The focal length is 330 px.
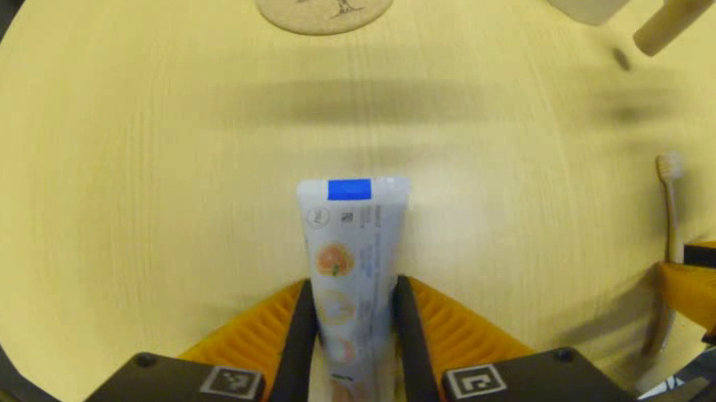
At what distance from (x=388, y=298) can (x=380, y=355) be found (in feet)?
0.105

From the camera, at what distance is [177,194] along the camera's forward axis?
6.78 inches

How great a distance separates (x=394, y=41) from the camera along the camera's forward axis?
18.2cm

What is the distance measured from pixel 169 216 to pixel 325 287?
108 millimetres

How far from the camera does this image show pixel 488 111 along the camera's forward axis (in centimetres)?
17.7

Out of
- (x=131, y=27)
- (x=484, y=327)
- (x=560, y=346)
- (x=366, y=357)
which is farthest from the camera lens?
(x=131, y=27)

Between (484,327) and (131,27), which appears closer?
(484,327)

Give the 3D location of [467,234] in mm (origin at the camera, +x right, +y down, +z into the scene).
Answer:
(59, 22, 171)

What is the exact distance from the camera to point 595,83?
0.179m

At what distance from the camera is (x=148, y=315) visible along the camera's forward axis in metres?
0.165

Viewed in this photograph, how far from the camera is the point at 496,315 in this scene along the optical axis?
0.546ft

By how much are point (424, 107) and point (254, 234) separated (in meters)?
0.124

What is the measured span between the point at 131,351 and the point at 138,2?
0.314 m

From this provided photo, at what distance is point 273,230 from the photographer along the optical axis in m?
0.171

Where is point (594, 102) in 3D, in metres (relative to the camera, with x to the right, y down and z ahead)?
(0.169, -0.070, 0.178)

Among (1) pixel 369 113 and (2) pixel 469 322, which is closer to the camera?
(2) pixel 469 322

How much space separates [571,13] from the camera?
0.180 m
